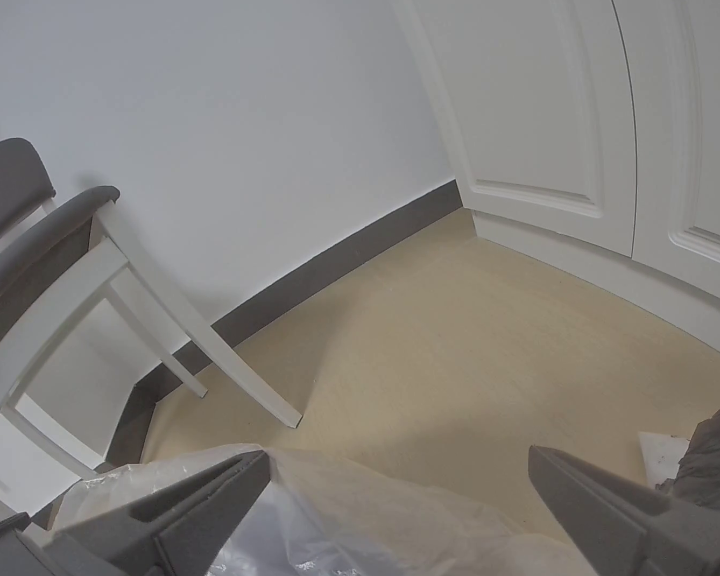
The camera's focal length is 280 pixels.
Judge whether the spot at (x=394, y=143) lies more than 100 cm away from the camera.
no
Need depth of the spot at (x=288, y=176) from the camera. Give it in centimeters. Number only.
67.5
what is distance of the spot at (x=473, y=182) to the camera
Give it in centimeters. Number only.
54.1
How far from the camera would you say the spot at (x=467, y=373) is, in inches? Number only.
14.6
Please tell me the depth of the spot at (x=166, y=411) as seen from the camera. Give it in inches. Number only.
27.0
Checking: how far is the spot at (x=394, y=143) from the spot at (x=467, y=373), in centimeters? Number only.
62.7
